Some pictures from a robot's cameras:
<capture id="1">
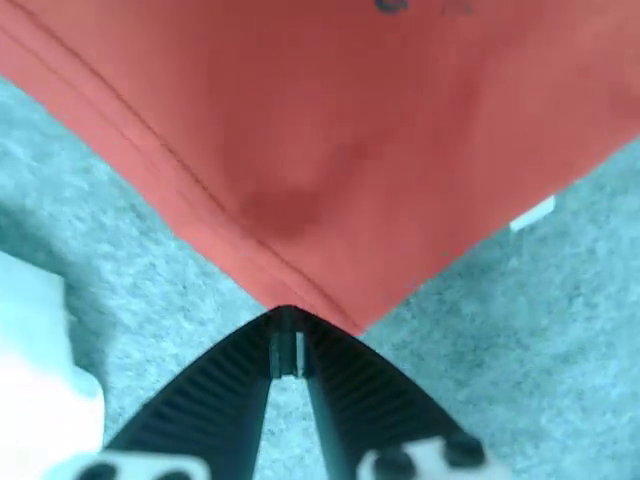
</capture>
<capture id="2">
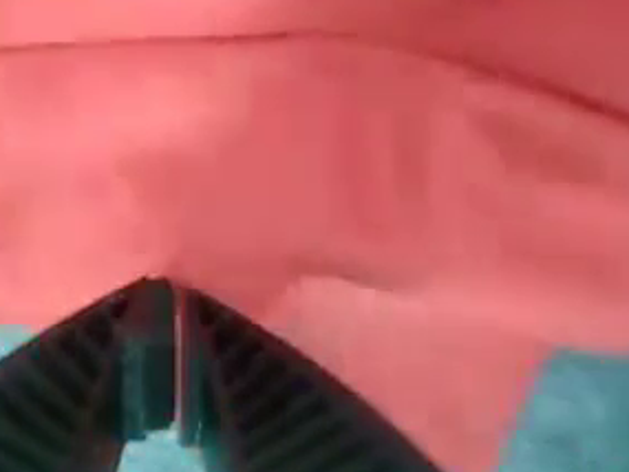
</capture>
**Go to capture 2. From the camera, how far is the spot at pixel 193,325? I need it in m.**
Approx. 0.127 metres.

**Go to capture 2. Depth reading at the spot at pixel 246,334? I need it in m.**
Approx. 0.124 metres.

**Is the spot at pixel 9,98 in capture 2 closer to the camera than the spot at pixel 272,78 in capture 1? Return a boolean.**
False

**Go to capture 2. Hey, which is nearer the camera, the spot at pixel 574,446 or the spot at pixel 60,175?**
The spot at pixel 60,175.

